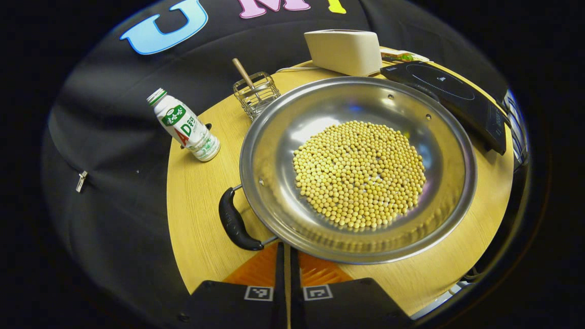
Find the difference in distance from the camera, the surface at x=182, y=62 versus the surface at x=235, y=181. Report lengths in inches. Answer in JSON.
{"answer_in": 4.0}
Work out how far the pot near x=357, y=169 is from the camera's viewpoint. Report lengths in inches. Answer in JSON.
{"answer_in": 7.0}
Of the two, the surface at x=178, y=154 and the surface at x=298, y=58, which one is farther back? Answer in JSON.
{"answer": "surface at x=298, y=58"}
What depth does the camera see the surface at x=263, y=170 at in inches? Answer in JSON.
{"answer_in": 6.6}
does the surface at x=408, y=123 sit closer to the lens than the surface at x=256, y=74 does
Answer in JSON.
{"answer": true}
